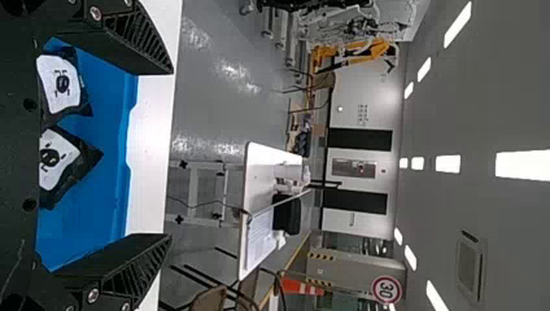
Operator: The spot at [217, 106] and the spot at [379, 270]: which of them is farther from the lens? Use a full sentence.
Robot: Of the two, the spot at [217, 106] and the spot at [379, 270], the farther is the spot at [379, 270].
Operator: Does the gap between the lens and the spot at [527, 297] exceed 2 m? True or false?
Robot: true
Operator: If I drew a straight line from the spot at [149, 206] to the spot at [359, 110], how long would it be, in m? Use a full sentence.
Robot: Measured point to point, the spot at [149, 206] and the spot at [359, 110] are 8.35 m apart.
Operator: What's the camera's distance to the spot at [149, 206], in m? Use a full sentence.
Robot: The spot at [149, 206] lies at roughly 0.54 m from the camera.
